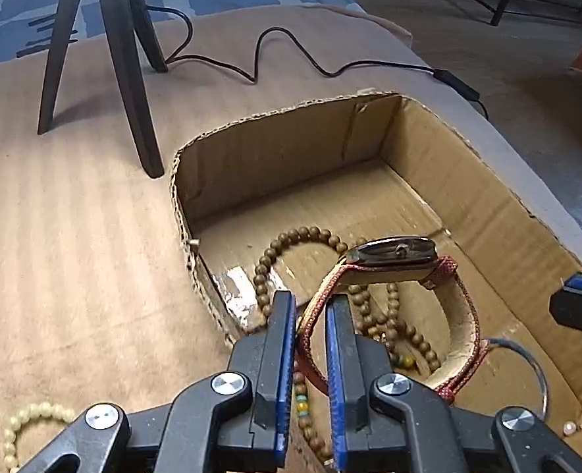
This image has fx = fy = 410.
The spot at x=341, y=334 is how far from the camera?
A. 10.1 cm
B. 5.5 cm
A
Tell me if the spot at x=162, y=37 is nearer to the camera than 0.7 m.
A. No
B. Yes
B
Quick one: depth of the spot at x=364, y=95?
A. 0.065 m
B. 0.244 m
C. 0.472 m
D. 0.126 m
B
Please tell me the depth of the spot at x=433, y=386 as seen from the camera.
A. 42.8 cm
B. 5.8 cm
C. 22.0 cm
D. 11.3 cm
D
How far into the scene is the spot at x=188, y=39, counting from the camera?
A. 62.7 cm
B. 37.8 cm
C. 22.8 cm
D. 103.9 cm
B
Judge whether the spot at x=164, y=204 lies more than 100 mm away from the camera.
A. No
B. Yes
B
